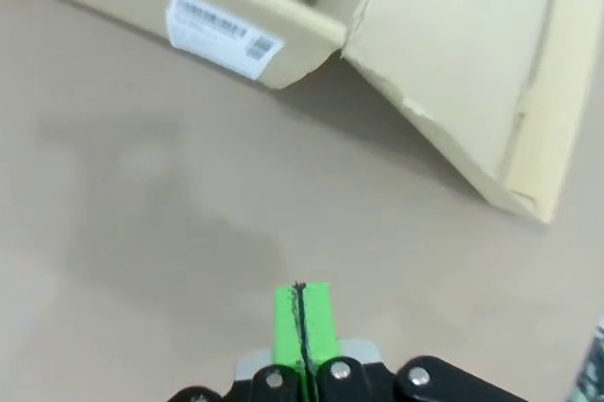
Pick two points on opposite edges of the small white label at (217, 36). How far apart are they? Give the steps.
Actual size ≈ 5.1 cm
Opposite edges: (166, 13), (270, 60)
Apparent size = sqrt((270 - 166)^2 + (60 - 13)^2) = 114 px
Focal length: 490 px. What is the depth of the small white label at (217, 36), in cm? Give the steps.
Depth = focal length * actual size / apparent size = 490 * 5.1 / 114 = 21.9 cm
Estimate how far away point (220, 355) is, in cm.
29.6
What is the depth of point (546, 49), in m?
0.312
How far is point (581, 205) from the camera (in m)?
0.337
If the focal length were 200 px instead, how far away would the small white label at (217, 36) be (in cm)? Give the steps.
Depth = focal length * actual size / apparent size = 200 * 5.1 / 114 = 8.9 cm
